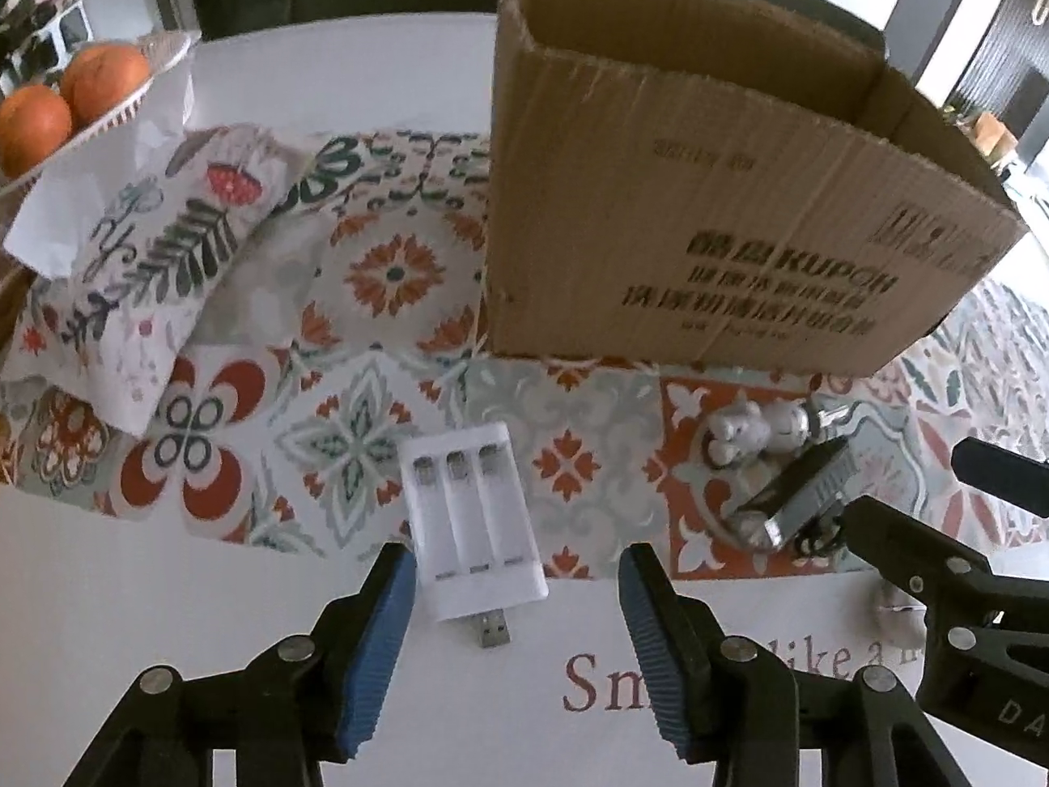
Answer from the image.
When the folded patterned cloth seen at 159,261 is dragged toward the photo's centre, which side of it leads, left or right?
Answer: Right.
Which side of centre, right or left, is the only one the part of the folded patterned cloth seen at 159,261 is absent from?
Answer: Right.
